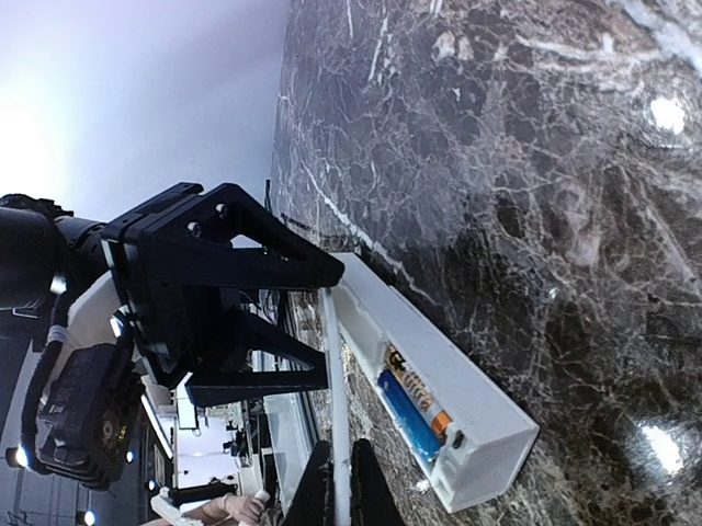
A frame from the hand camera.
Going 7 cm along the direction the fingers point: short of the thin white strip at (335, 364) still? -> no
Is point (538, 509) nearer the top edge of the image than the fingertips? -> no
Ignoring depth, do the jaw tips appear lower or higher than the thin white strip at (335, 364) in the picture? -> lower
